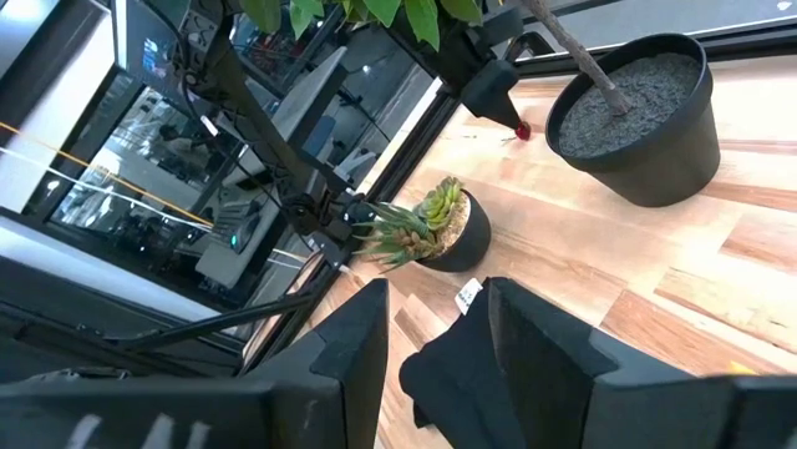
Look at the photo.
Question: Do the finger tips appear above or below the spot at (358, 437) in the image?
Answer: The finger tips appear above the spot at (358, 437) in the image.

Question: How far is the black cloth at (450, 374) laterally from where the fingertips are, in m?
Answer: Roughly 0.031 m right for the black cloth at (450, 374).

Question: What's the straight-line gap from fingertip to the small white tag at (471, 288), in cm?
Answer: Distance is 35.7 cm.

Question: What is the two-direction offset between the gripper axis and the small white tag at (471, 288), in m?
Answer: To line the gripper up with the small white tag at (471, 288) in its own frame, it should move 0.062 m right and 0.172 m down.

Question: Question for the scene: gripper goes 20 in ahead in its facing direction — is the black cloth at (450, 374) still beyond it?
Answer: nope

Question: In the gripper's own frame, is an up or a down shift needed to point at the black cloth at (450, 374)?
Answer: For pointing at the black cloth at (450, 374), the required vertical shift in the gripper's own frame is down.

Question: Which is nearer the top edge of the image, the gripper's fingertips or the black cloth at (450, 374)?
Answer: The gripper's fingertips are nearer the top of the image than the black cloth at (450, 374).

